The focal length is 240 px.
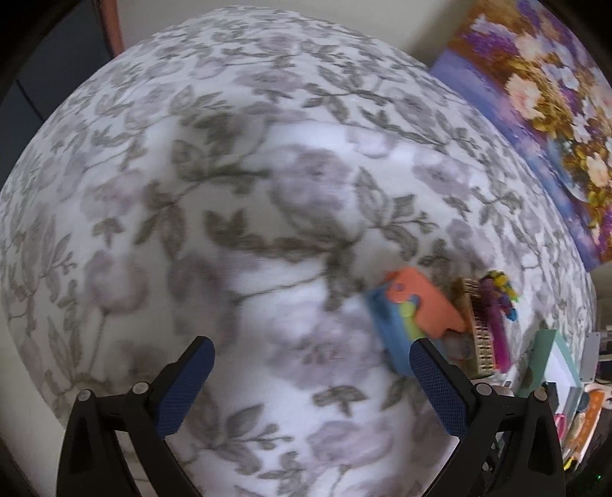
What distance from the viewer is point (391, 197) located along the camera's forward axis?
0.557 feet

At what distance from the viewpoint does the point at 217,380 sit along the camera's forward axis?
0.405 ft

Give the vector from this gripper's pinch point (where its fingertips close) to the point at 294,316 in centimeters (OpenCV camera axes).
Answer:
(-0.9, -0.6, 0.9)

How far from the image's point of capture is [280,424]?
0.124 metres

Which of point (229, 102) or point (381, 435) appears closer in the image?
point (381, 435)

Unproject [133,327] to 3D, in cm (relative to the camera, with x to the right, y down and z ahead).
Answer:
(-11.6, 3.8, 11.9)

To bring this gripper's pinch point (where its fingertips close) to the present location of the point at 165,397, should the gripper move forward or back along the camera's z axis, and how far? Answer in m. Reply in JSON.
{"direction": "back", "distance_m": 0.070}

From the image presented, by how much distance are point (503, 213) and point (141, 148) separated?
37.2 cm

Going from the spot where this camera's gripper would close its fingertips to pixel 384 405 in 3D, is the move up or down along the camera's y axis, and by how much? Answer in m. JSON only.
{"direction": "down", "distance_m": 0.059}

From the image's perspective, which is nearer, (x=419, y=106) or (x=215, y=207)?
(x=215, y=207)

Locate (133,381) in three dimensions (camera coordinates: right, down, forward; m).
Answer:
(-0.118, 0.076, 0.111)

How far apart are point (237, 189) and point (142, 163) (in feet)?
0.307

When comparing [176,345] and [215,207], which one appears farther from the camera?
[215,207]

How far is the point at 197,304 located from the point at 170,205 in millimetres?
73

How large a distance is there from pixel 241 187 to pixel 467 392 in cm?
16.9

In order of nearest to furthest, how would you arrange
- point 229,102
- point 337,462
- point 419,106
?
1. point 337,462
2. point 229,102
3. point 419,106

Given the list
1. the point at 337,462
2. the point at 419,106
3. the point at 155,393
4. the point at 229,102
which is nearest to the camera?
the point at 155,393

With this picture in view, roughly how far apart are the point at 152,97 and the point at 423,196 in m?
0.292

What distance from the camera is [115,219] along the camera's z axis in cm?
13.0

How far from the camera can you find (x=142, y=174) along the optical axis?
140 mm

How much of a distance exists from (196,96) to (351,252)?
21.0 cm

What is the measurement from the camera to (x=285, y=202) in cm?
15.4

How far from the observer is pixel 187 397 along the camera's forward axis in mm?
76

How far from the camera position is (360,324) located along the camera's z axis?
14.6cm

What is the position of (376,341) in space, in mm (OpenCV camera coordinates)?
(44, 47, 145)

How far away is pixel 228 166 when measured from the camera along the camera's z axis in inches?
5.99

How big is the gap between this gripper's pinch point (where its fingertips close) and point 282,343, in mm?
20
